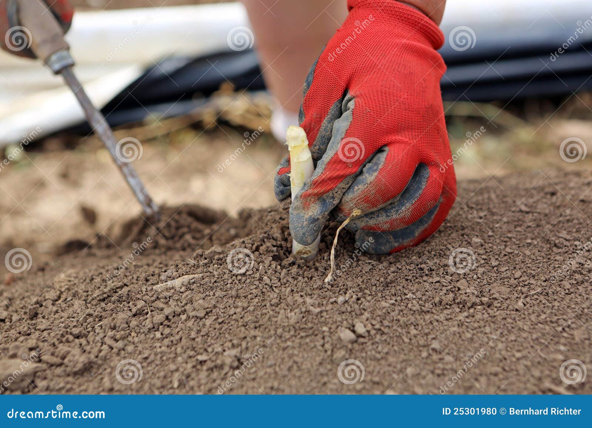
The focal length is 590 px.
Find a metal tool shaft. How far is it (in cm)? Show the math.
Position in the image: (109, 142)
Opposite edges: (63, 67), (155, 216)
Span in the image = √((155 − 63)² + (216 − 67)²) = 175 px
Actual span ≈ 16.2 cm
Distance from the camera = focal length × actual span / span in the image = 590 × 16.2 / 175 = 54.6 cm
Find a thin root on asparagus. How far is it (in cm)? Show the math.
Position in the image: (337, 235)
Opposite edges: (325, 282), (356, 208)
Span in the image = √((356 − 325)² + (282 − 208)²) = 80 px
Actual span ≈ 5.9 cm
Distance from the camera = focal length × actual span / span in the image = 590 × 5.9 / 80 = 43.5 cm
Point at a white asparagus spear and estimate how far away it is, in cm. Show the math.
Position in the image: (299, 180)
Opposite edges: (296, 127), (306, 259)
Span in the image = √((306 − 296)² + (259 − 127)²) = 132 px
Actual span ≈ 9.7 cm
Distance from the camera = focal length × actual span / span in the image = 590 × 9.7 / 132 = 43.4 cm
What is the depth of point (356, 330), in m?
0.401
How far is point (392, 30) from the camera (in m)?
0.455
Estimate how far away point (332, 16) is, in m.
0.638
